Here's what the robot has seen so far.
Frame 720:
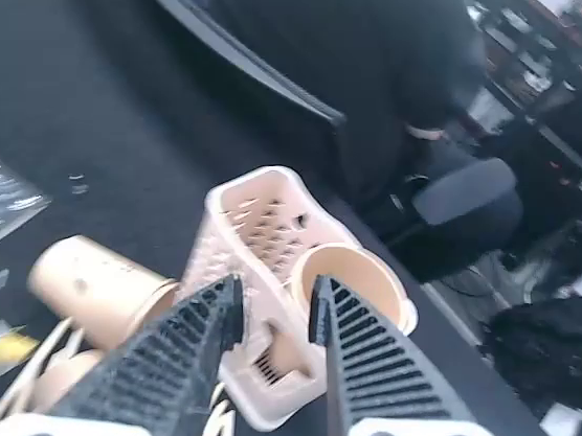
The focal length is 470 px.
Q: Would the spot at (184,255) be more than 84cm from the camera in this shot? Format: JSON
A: {"result": false}
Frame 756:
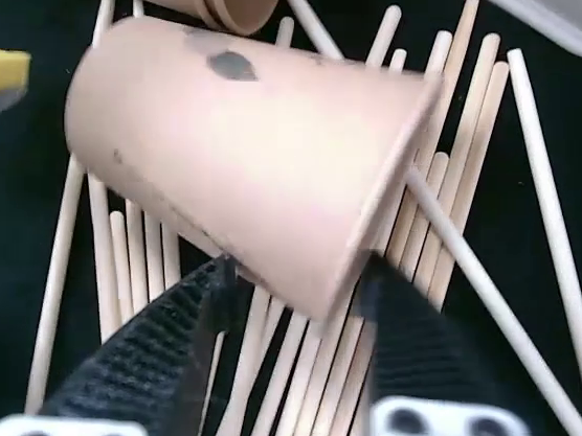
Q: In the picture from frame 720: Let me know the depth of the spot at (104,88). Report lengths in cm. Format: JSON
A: {"result_cm": 51.4}
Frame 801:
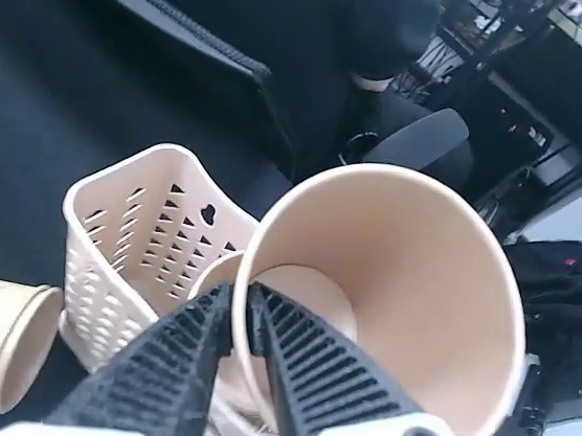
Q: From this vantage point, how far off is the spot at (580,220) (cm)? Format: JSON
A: {"result_cm": 146.2}
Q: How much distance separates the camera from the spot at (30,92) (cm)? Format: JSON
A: {"result_cm": 39.1}
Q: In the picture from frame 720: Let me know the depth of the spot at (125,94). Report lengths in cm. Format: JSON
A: {"result_cm": 52.0}
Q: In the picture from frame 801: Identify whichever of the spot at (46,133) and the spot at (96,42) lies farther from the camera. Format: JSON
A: {"result": "spot at (96,42)"}
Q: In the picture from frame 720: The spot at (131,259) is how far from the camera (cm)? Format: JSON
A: {"result_cm": 42.0}
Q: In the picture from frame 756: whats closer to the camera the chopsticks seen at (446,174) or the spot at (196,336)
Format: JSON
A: {"result": "spot at (196,336)"}
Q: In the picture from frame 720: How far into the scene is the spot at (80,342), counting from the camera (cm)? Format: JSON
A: {"result_cm": 36.7}
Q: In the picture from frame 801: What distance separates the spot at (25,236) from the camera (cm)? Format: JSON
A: {"result_cm": 33.8}
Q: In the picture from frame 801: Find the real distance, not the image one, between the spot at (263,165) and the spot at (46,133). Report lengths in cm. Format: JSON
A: {"result_cm": 19.2}
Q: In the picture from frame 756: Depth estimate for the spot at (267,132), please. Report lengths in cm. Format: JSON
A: {"result_cm": 10.7}
